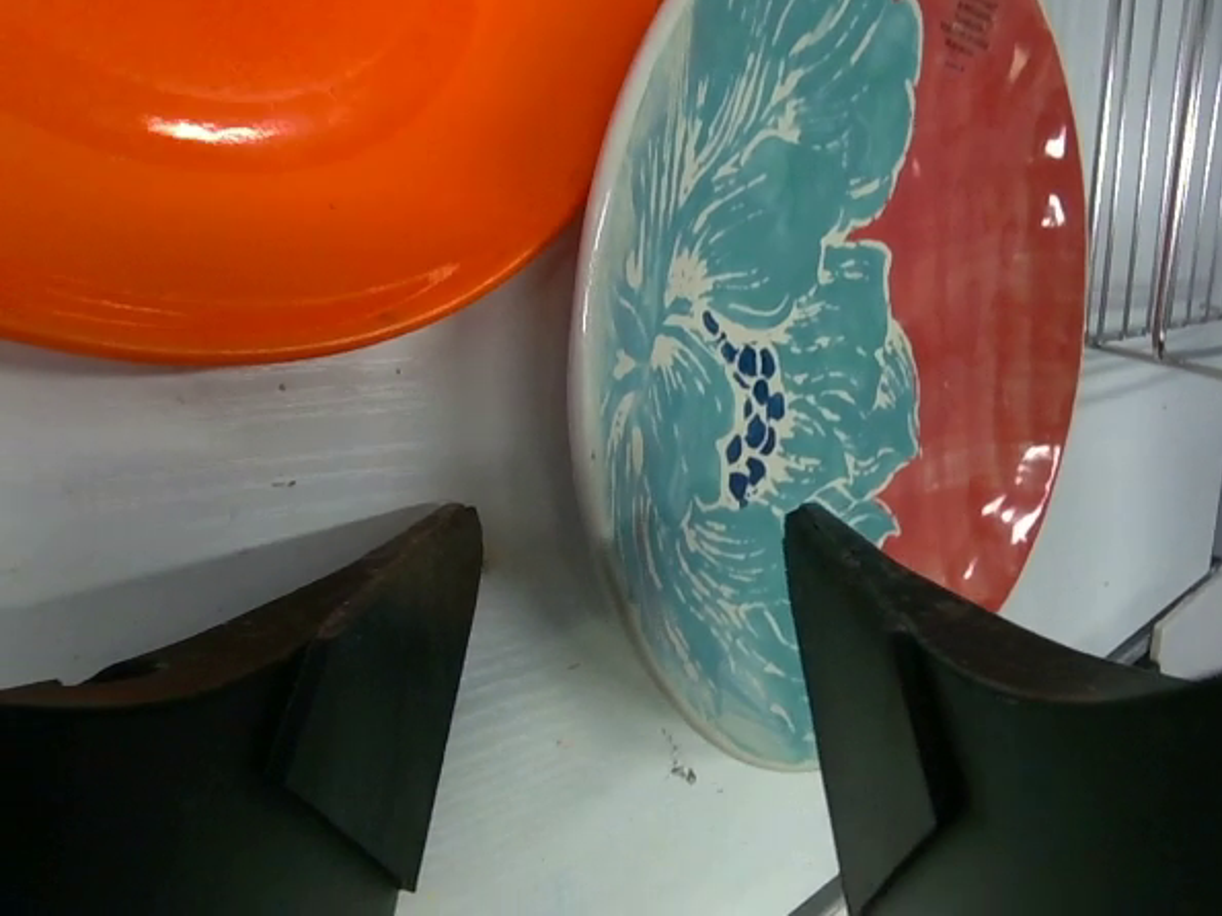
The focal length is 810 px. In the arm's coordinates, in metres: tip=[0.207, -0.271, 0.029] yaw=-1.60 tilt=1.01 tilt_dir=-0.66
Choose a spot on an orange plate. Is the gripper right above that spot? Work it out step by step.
Orange plate: pixel (284, 144)
Spot straight below the gripper: (630, 521)
Offset right in the image ≈ -0.053 m
Offset up in the image ≈ 0.062 m
Image right, in the arm's axes = (cos(yaw), sin(yaw)) = (cos(-1.60), sin(-1.60)) = (-0.029, -1.000)
Image up, in the arm's axes = (-sin(yaw), cos(yaw)) = (1.000, -0.029)
Move = offset right × image right + offset up × image up = -0.053 × (-0.029, -1.000) + 0.062 × (1.000, -0.029) = (0.064, 0.051) m
Target = tip + move = (0.207, -0.271) + (0.064, 0.051) = (0.271, -0.220) m
Length of the move = √(0.064² + 0.051²) = 0.082 m
Lined up (within 0.02 m)? 0.082 ≥ 0.02, so no
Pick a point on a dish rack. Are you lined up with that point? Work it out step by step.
Dish rack: pixel (1194, 290)
Spot straight below the gripper: (630, 521)
Offset right in the image ≈ 0.440 m
Offset up in the image ≈ 0.055 m
Image right, in the arm's axes = (cos(yaw), sin(yaw)) = (cos(-1.60), sin(-1.60)) = (-0.029, -1.000)
Image up, in the arm's axes = (-sin(yaw), cos(yaw)) = (1.000, -0.029)
Move = offset right × image right + offset up × image up = 0.440 × (-0.029, -1.000) + 0.055 × (1.000, -0.029) = (0.042, -0.442) m
Target = tip + move = (0.207, -0.271) + (0.042, -0.442) = (0.249, -0.713) m
Length of the move = √(0.042² + (-0.442)²) = 0.444 m
Lined up (within 0.02 m)? 0.444 ≥ 0.02, so no
